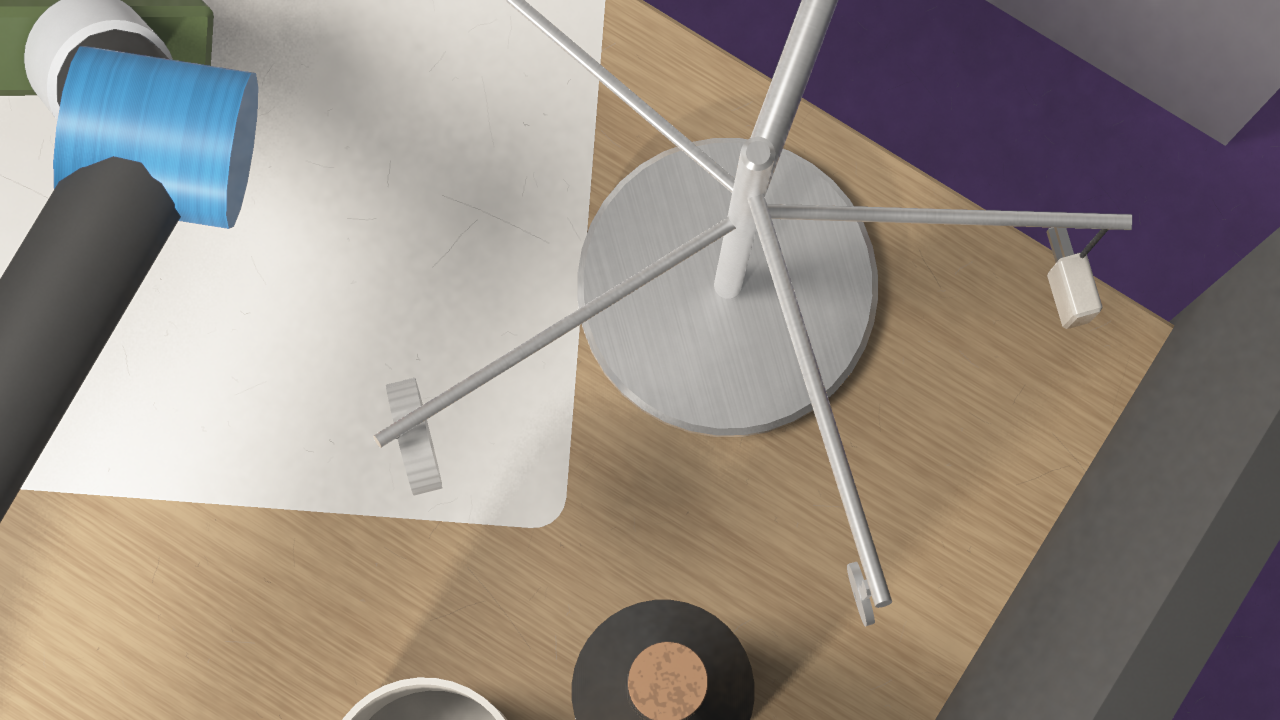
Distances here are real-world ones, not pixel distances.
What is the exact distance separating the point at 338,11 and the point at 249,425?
0.204m

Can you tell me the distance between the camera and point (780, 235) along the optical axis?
1594mm

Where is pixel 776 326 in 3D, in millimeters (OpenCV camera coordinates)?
(64, -16, 1588)

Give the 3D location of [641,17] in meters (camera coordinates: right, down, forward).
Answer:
(0.001, -0.165, 1.622)

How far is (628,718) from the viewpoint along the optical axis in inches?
53.13

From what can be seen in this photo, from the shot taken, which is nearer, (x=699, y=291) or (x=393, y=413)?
(x=393, y=413)

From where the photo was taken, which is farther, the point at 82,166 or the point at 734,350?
the point at 734,350

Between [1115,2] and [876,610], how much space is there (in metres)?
0.813

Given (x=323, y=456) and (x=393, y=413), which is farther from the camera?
(x=323, y=456)

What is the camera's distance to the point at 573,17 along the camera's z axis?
162.1cm

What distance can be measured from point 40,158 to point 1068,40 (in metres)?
1.023

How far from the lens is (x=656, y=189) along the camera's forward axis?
159.6 centimetres

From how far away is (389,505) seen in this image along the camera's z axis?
1590 millimetres

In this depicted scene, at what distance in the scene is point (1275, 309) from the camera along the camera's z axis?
1202 millimetres

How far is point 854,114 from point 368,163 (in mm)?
887

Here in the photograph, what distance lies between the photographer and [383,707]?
1574 mm

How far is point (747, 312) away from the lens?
1589mm
